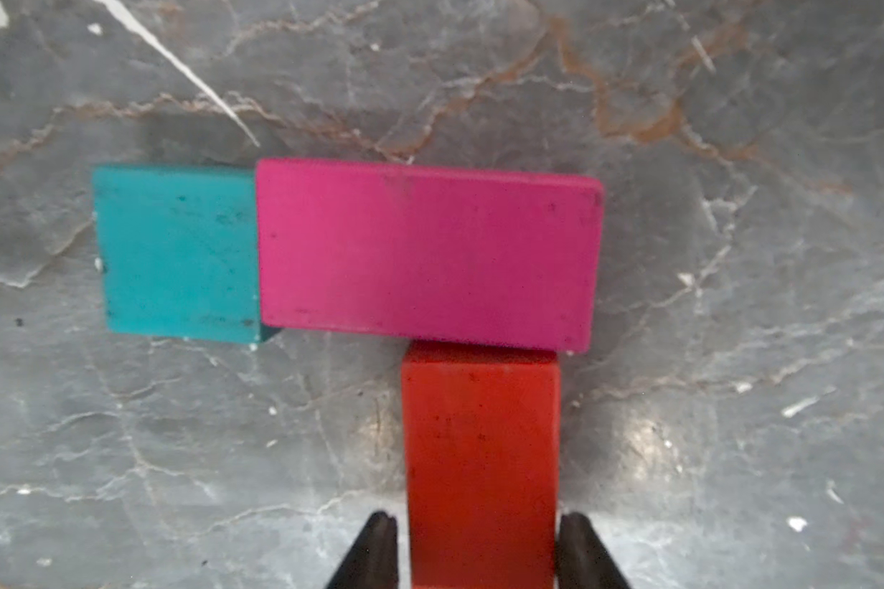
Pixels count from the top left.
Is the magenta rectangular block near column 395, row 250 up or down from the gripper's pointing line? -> It's up.
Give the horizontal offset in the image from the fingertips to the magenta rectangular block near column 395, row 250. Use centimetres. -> 1.7 centimetres left, more or less.
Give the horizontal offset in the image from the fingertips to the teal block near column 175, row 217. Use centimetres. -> 5.7 centimetres left, more or less.
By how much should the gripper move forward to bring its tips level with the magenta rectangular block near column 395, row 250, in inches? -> 0.6 inches along the approach axis.
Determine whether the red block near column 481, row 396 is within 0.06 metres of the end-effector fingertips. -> yes
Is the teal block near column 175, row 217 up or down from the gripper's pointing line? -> The gripper should go up.
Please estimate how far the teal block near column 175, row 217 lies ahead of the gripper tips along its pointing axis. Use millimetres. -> 17 millimetres ahead.
